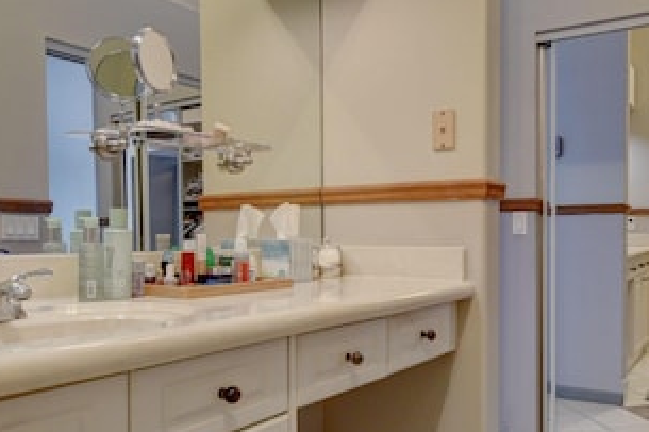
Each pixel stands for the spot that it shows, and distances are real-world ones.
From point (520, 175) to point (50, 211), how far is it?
1824mm

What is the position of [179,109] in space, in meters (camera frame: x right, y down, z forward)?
(-0.41, -0.32, 1.87)

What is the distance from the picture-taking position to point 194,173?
196cm

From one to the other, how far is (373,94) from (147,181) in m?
0.73

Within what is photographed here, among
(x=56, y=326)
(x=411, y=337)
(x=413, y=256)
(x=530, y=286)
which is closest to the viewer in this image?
(x=56, y=326)

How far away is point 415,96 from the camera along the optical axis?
71.8 inches

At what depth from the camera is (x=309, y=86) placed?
2.08 metres

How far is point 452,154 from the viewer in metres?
1.74

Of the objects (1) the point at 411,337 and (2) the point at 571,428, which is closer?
(1) the point at 411,337

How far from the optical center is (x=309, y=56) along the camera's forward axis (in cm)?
209

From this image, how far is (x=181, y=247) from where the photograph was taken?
180 centimetres

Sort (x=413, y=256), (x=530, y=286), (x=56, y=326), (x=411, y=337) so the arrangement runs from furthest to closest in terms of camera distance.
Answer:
1. (x=530, y=286)
2. (x=413, y=256)
3. (x=411, y=337)
4. (x=56, y=326)

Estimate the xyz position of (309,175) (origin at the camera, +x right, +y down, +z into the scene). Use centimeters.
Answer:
(-3, -14, 207)

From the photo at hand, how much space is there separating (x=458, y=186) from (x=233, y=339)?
3.07 feet

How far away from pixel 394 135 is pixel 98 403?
1.25 meters

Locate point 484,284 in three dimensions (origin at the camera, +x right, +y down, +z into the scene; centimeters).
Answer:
(49, 20, 171)

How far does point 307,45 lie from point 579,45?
5.90 feet

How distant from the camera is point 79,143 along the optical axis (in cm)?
162

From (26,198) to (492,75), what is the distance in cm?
126

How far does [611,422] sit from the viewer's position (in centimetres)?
279

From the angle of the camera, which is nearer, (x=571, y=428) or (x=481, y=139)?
(x=481, y=139)

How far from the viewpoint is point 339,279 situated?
1912mm
